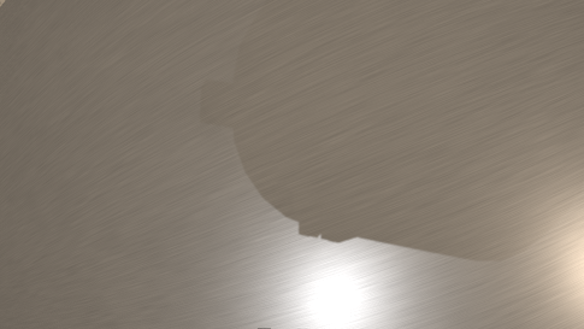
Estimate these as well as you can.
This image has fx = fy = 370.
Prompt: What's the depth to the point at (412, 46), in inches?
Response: 3.6

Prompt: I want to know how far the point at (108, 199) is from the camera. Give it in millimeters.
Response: 121

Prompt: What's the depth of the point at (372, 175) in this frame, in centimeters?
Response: 10.0

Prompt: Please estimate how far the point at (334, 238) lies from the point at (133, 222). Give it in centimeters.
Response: 7.0

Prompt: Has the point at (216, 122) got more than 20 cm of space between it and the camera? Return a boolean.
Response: false

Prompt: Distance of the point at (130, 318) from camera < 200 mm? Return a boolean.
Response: true

